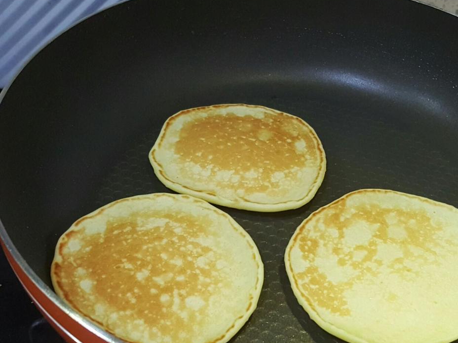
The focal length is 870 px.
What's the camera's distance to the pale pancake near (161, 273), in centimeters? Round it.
42 centimetres.
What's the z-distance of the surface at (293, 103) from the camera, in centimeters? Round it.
53 centimetres.
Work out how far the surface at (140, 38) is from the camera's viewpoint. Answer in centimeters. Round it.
50 centimetres.
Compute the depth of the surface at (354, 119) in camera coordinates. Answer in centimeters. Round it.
52 centimetres.
